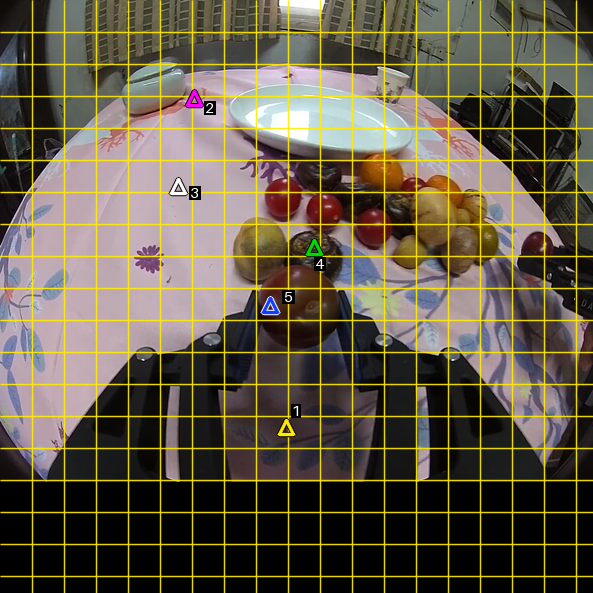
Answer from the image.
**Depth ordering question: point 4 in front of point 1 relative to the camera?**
No.

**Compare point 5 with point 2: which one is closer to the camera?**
Point 5.

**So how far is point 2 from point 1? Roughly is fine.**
52 centimetres.

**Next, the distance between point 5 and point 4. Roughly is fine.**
7 centimetres.

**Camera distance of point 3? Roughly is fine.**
21 centimetres.

